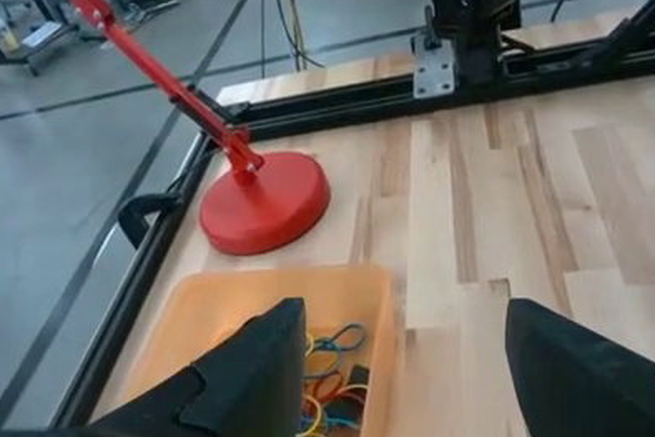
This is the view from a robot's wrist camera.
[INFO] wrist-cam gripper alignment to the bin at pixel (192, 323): left by 0.156m, down by 0.182m
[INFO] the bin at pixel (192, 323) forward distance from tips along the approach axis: 0.314m
